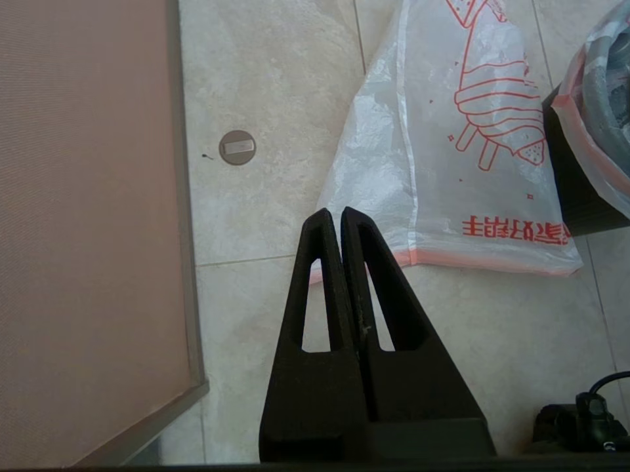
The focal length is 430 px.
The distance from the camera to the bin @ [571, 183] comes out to 19.8 inches.
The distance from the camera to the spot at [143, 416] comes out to 17.0 inches.
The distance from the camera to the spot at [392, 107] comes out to 23.4 inches.
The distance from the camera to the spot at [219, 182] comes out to 26.7 inches.
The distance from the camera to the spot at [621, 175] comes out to 16.4 inches.
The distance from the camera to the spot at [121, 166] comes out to 17.5 inches.
